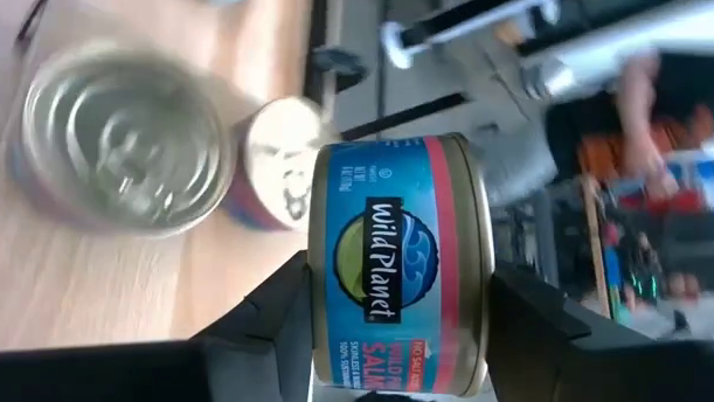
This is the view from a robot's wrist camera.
Give a pixel on a blue-labelled tin, and its distance along the optical axis in meters. -> (400, 261), 0.09 metres
I'd like the distance from the camera to the spot at pixel (609, 199). -> 3.14 metres
Work out how far the spot at pixel (318, 312) is from the camera's viewpoint. -> 0.09 metres
